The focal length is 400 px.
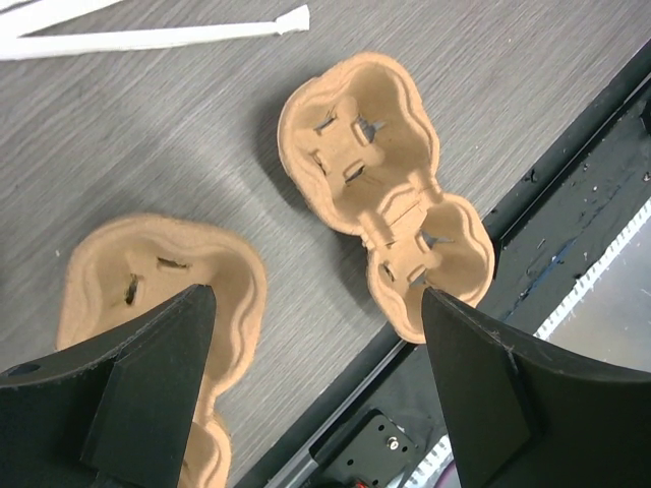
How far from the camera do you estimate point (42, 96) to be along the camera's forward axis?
0.730 feet

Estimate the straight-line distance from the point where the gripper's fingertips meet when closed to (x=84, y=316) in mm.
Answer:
134

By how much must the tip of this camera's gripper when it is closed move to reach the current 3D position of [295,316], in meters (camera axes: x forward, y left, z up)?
(0.162, 0.021, -0.037)

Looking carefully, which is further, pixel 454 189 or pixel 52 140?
pixel 454 189

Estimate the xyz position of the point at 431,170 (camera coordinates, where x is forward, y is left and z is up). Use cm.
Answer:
(28.1, -7.4, 5.4)

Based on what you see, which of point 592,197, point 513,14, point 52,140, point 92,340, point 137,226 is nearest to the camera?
point 92,340

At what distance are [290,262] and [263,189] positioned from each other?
58mm

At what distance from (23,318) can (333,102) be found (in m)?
0.233

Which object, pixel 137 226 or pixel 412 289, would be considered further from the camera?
pixel 412 289

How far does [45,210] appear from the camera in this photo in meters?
0.234

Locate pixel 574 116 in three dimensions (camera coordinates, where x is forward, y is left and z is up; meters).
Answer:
(0.384, -0.241, 0.126)

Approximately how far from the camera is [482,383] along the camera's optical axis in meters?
0.094

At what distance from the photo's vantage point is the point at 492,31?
1.080ft

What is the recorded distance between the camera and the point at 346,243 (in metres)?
0.315

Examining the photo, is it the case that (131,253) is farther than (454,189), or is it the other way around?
(454,189)

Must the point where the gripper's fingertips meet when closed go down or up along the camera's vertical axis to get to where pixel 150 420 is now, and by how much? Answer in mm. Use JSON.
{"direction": "down", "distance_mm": 23}

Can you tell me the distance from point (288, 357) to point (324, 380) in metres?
0.042

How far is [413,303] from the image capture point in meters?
0.327

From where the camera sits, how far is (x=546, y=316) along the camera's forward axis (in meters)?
0.419

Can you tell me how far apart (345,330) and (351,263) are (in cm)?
5.7

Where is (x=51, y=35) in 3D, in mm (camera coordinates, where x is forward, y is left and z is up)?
(217, 151, 116)

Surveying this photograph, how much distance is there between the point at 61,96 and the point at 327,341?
0.245 metres

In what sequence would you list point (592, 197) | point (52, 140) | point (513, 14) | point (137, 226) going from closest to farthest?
point (137, 226), point (52, 140), point (513, 14), point (592, 197)

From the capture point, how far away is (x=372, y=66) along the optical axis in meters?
0.252

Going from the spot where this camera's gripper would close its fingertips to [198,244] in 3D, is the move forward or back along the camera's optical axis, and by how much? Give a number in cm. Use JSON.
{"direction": "forward", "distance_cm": 7.0}

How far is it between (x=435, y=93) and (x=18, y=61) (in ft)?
0.910

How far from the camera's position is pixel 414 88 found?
0.263 meters
